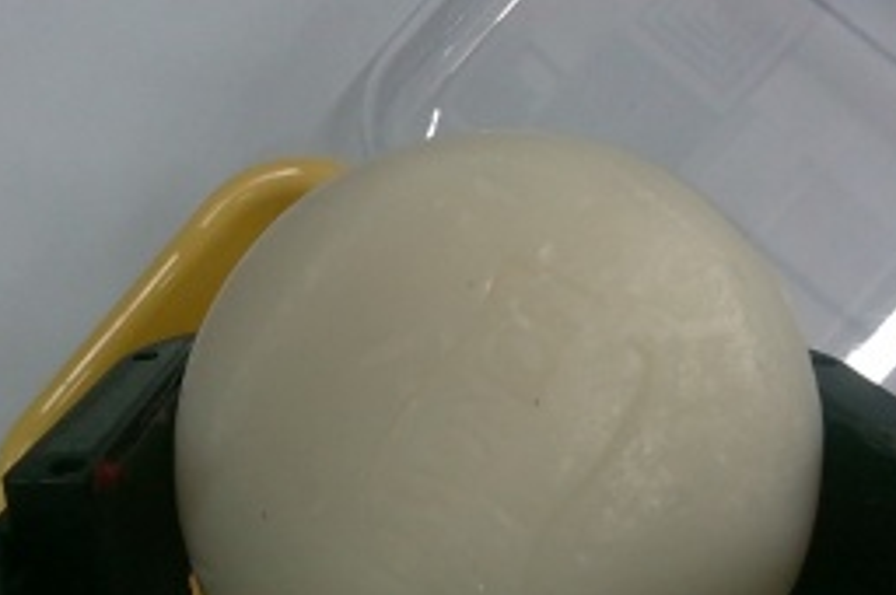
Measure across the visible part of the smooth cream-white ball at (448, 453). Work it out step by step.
Actual size ≈ 6.2 cm
Endpoints: (180, 453), (817, 453)
Size in the image = 817 - 180 = 637 px
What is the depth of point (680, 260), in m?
0.070
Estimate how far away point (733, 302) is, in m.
0.070
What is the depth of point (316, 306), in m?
0.071
